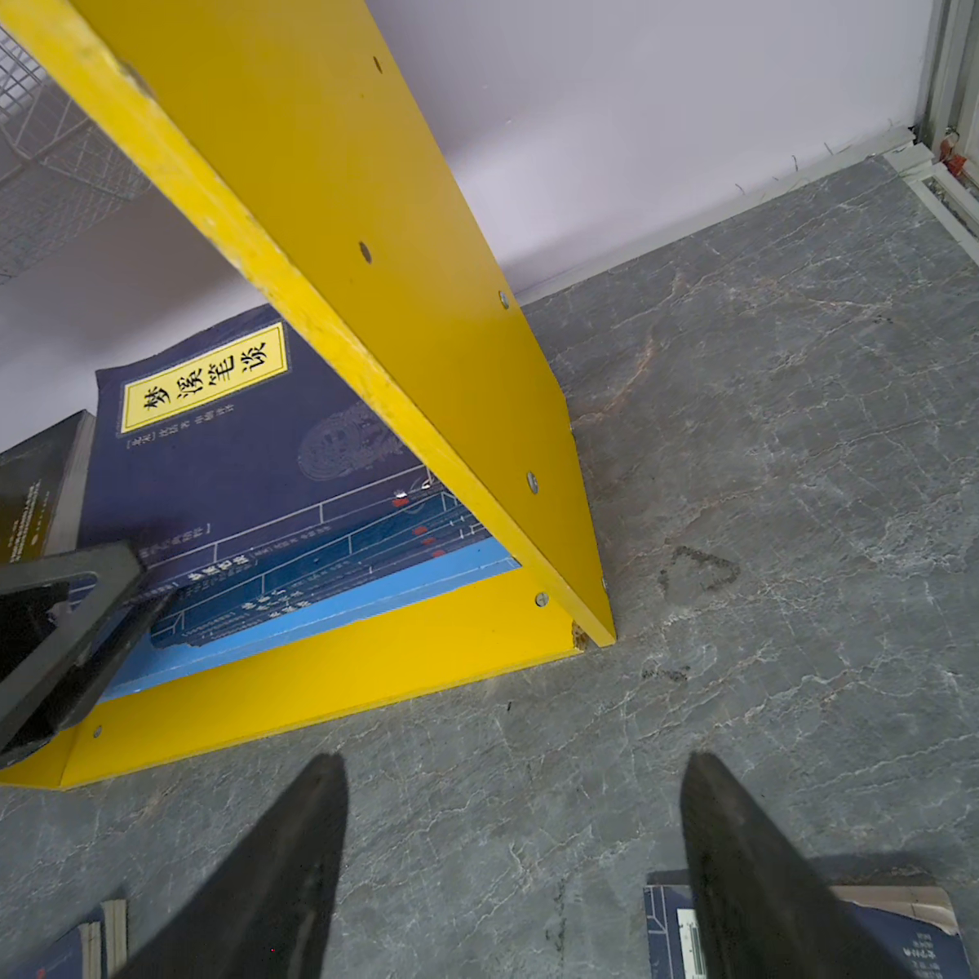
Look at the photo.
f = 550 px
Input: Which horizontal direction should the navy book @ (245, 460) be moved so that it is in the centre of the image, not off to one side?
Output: right
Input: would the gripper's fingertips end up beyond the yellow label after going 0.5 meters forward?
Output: yep
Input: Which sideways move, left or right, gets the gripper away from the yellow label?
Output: right
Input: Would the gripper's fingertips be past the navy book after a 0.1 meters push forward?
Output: nope
